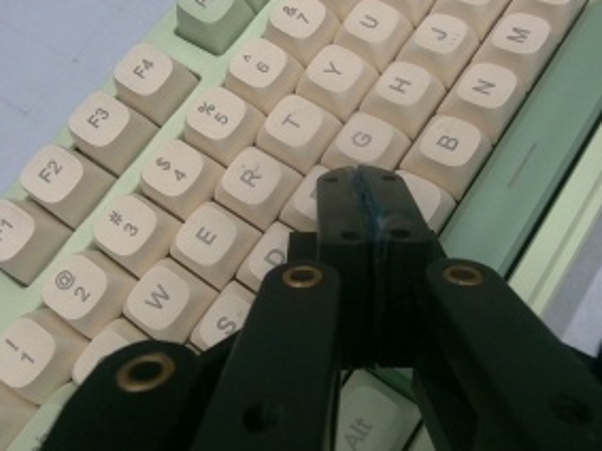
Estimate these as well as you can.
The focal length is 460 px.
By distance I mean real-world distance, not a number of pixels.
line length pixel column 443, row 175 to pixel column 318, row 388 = 9.9cm.
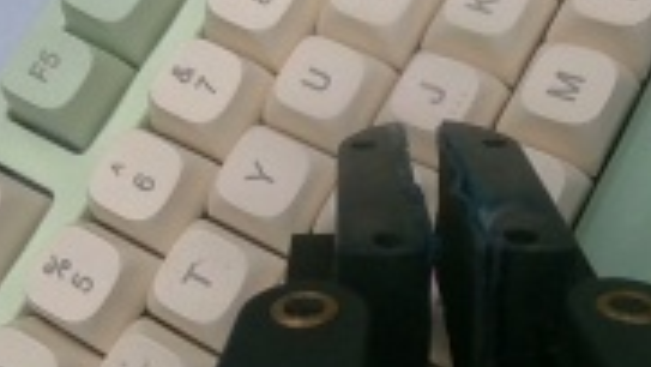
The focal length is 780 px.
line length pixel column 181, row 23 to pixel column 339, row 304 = 10.8cm.
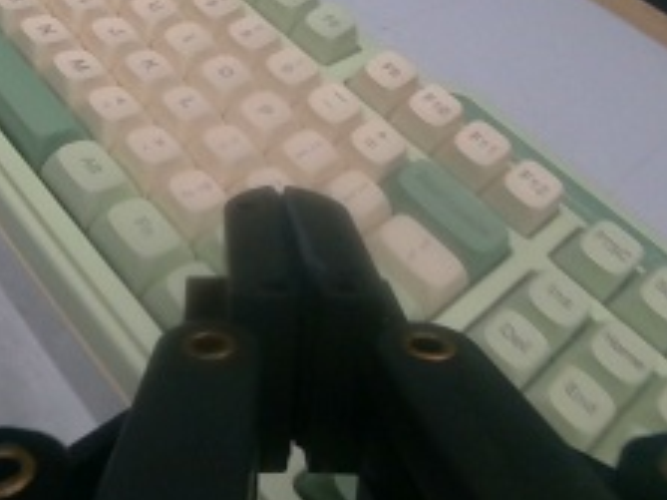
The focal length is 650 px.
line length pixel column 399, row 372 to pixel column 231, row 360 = 1.8cm.
